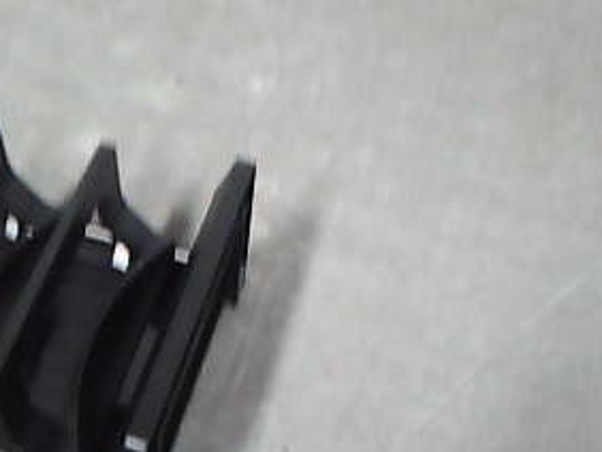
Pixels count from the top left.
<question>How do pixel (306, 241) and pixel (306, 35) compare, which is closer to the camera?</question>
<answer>It looks like pixel (306, 241) is nearer.</answer>
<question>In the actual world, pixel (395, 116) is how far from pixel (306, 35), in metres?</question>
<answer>My estimate is 0.069m.</answer>
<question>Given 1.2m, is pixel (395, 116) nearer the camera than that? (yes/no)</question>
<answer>yes</answer>
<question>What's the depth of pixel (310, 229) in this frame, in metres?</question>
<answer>About 0.431m from the camera.</answer>
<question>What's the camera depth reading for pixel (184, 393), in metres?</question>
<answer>That's 0.348m.</answer>
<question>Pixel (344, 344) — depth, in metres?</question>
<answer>0.397m, roughly.</answer>
